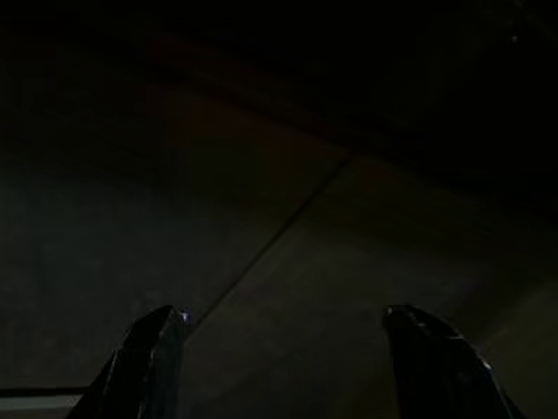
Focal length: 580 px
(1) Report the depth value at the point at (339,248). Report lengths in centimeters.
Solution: 25.9 centimeters
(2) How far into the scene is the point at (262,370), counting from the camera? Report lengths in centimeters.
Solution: 32.4 centimeters
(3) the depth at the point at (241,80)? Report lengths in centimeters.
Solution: 16.1 centimeters
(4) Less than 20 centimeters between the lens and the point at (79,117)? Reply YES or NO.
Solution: YES
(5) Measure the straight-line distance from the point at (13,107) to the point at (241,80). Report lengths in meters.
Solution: 0.060 meters
